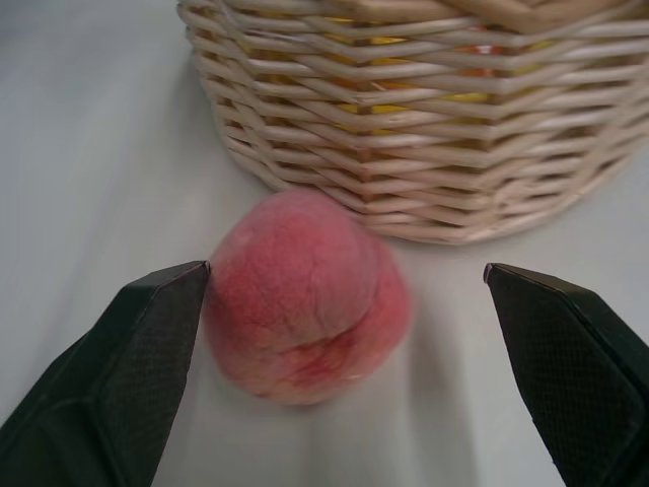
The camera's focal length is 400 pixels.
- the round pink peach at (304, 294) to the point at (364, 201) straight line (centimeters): 6.4
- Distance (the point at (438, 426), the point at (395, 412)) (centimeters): 1.3
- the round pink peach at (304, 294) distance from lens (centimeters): 9.1
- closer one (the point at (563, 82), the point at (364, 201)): point at (563, 82)
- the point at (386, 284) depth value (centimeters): 11.0
